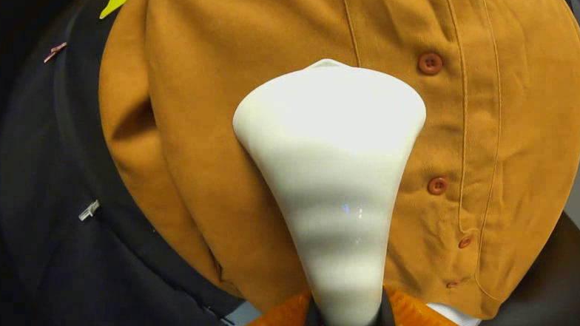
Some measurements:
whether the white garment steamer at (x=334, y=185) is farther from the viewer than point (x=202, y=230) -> No
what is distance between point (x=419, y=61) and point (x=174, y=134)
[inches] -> About 6.2in.
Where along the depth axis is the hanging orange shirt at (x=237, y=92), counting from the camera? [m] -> Around 0.133m.
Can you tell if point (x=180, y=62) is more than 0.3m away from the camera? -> No
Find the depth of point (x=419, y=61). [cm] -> The depth is 12.0cm.
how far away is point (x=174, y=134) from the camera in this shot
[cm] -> Estimated at 14.1cm.
